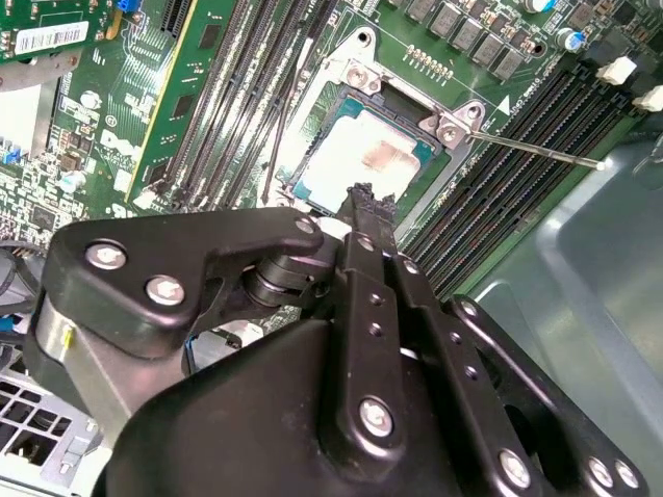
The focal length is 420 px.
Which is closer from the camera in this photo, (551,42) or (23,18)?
(23,18)

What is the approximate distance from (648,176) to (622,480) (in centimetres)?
13.4

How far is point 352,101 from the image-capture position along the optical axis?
17.3cm

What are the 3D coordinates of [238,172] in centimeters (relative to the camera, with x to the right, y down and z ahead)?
(-4.4, -3.6, 19.6)

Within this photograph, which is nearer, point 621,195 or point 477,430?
point 477,430

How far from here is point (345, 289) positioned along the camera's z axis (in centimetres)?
9.3

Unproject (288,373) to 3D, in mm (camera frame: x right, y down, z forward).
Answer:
(-7, 22, 71)

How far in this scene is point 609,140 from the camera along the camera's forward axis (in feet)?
0.590

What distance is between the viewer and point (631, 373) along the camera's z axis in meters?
0.134

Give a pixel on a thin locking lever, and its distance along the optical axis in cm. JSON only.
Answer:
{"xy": [539, 152], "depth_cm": 17.9}

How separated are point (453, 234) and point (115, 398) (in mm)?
177

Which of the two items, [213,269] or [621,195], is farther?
[621,195]

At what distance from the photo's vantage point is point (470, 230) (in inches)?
8.12

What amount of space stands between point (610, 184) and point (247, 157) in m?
0.163

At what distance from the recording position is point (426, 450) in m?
0.070

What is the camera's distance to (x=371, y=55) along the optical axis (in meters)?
0.166

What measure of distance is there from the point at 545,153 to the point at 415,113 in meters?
0.060

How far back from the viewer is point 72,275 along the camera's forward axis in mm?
64
